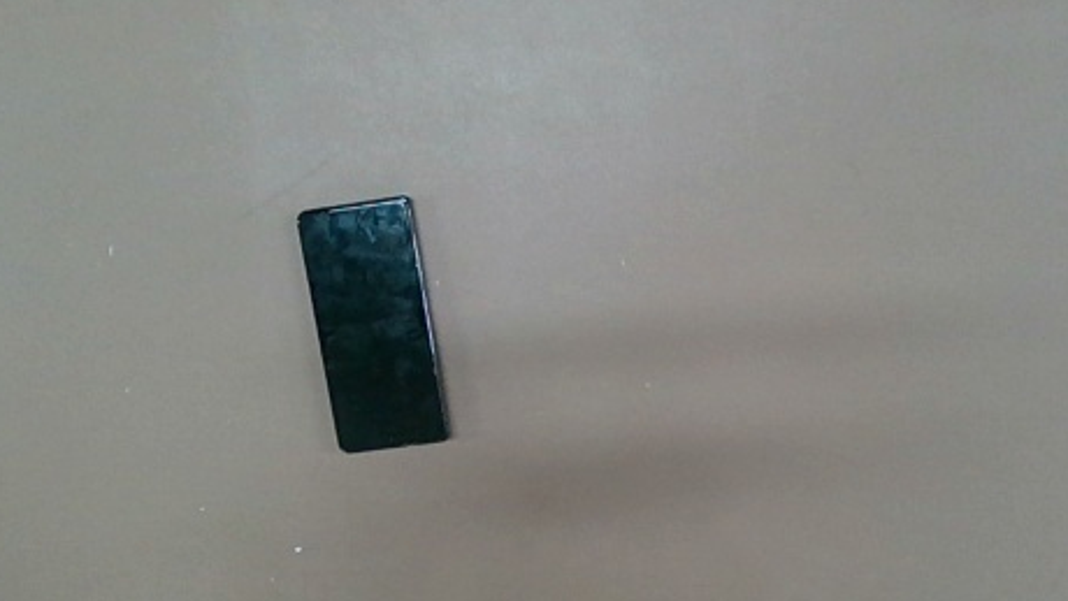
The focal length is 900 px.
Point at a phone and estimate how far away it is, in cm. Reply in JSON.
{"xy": [379, 349], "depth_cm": 57.2}
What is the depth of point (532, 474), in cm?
59.3
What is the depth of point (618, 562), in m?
0.604
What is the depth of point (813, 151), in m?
0.555
